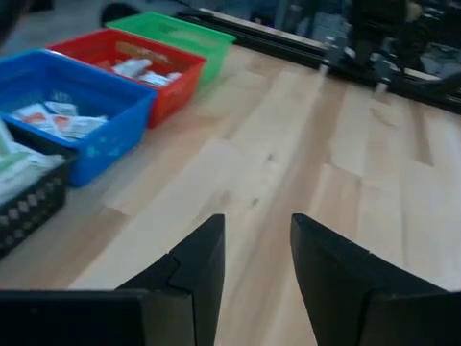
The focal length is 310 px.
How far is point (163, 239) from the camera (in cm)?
24.2
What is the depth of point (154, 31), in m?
0.511
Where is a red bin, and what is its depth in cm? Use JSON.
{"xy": [102, 48], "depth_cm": 40.9}
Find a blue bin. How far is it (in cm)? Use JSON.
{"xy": [34, 77], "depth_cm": 32.9}
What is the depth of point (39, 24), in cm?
278.5
